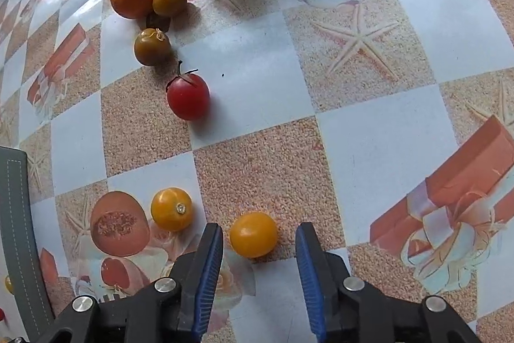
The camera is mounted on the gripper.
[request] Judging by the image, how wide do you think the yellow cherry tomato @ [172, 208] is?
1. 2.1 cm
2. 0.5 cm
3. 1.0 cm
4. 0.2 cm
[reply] 1
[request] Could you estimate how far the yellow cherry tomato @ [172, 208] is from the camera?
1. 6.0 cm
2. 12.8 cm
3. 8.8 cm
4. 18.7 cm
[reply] 2
